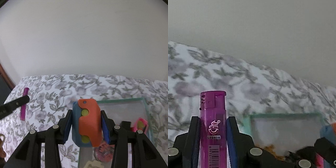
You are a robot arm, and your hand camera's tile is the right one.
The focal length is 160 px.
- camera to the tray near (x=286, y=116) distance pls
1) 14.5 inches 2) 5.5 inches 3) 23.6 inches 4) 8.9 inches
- 1
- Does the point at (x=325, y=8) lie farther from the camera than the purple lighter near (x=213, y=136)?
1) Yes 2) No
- 1
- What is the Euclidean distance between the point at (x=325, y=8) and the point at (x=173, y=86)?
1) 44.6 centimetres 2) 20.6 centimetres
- 1
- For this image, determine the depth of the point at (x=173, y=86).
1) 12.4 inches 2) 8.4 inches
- 1
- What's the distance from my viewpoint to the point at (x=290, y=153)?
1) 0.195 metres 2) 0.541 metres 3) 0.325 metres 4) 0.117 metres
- 3
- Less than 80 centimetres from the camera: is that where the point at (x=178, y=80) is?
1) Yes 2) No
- 1
